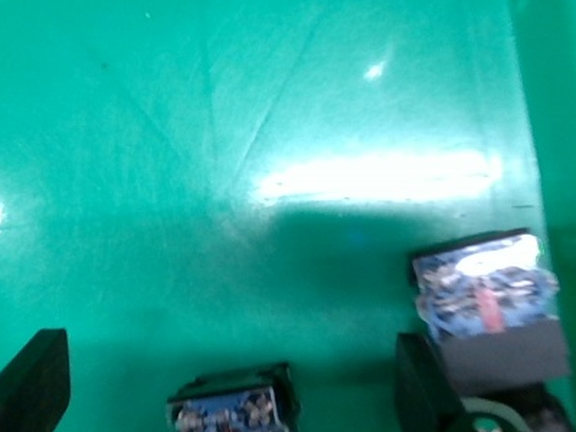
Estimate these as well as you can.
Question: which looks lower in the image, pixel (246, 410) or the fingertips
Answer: pixel (246, 410)

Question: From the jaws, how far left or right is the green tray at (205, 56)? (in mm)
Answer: left by 14

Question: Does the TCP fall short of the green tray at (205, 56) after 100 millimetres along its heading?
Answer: no

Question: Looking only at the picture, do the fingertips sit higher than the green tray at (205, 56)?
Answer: no

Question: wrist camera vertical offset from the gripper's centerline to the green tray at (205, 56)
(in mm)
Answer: up by 87

